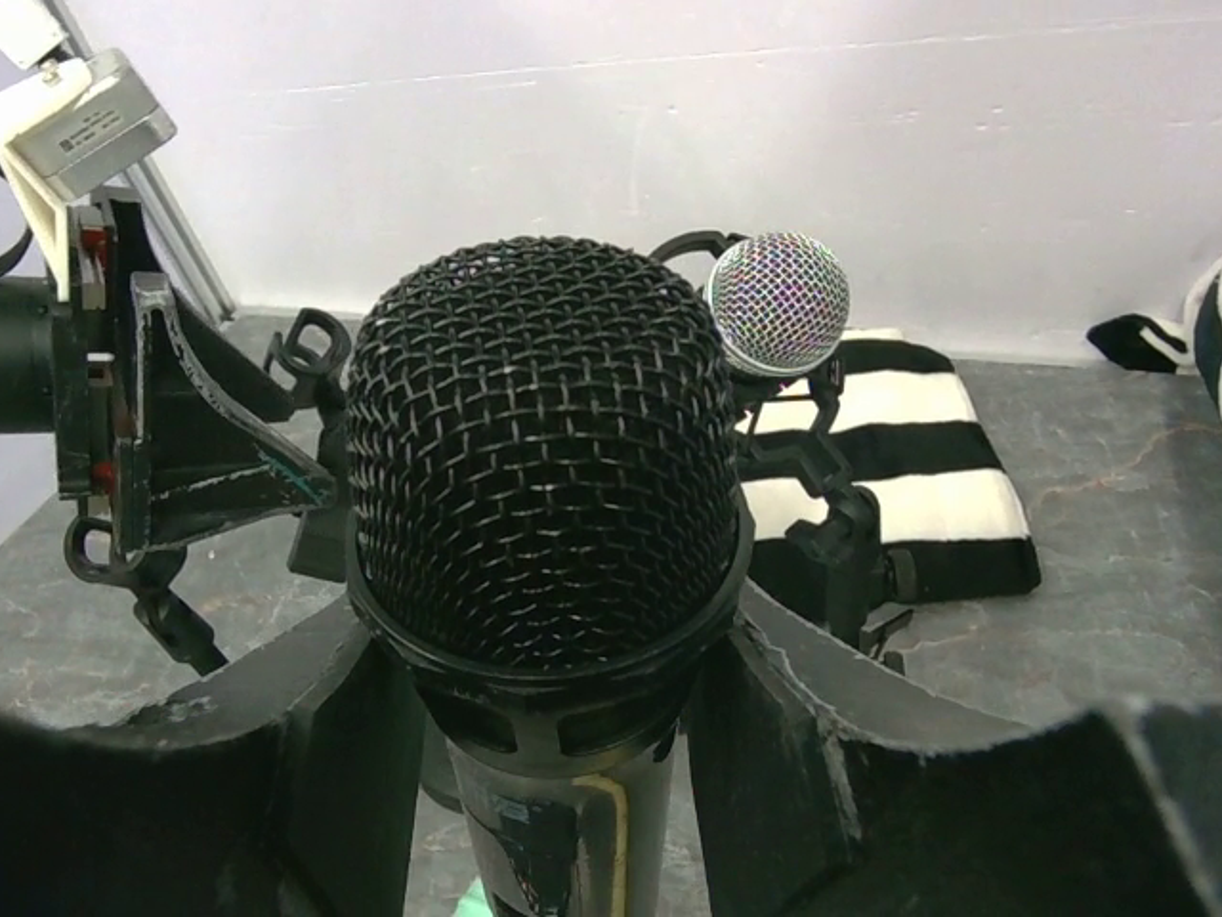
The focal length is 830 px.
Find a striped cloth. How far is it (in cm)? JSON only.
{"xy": [909, 434], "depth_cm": 57.4}
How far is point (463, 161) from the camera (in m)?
0.749
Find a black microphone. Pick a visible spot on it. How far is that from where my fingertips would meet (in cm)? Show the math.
Where the fingertips would meet: pixel (556, 554), depth ≈ 15.0 cm
Black microphone: pixel (554, 530), depth ≈ 8.5 cm
Ahead = object depth - fingertip depth = 8.5 - 15.0 = -6.5 cm
Right of the fingertips ≈ 0.1 cm
Down from the fingertips ≈ -1.0 cm
Distance = √(ahead² + right² + down²) = √((-6.5)² + 0.1² + (-1.0)²) = 6.6 cm
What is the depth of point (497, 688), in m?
0.091
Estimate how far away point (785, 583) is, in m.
0.502
